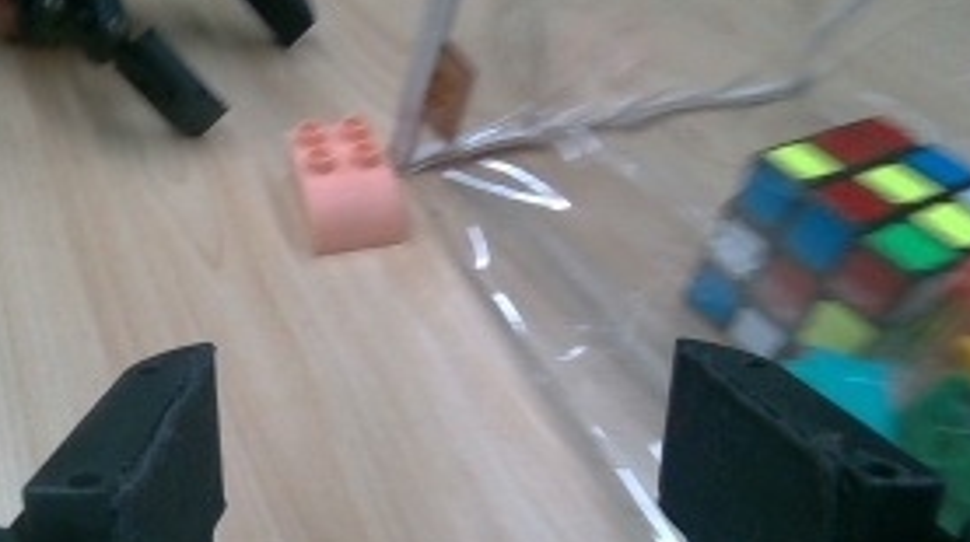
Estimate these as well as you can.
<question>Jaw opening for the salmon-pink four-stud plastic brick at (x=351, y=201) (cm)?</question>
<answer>It measures about 3.2 cm.</answer>
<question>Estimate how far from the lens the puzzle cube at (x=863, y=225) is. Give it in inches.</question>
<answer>Roughly 7.6 in from the viewpoint.</answer>
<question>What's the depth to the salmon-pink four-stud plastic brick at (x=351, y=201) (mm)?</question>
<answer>That's 254 mm.</answer>
